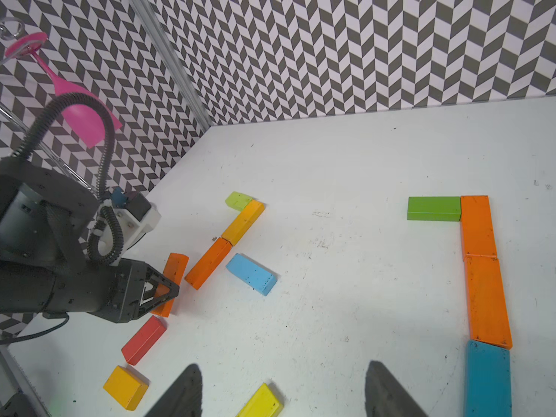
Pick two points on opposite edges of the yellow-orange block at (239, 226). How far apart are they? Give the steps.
Actual span ≈ 9.0 cm
Edges: (227, 241), (259, 202)
Span in pixels = √((259 - 227)² + (241 - 202)²) = 50 px
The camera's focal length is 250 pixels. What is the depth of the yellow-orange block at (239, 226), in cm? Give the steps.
Distance = focal length · actual span / span in pixels = 250 · 9.0 / 50 = 45.0 cm
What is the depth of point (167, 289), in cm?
35.2
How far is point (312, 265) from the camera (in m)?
0.35
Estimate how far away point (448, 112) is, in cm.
45.1
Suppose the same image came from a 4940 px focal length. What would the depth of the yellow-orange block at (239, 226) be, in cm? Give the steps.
Distance = focal length · actual span / span in pixels = 4940 · 9.0 / 50 = 889.2 cm
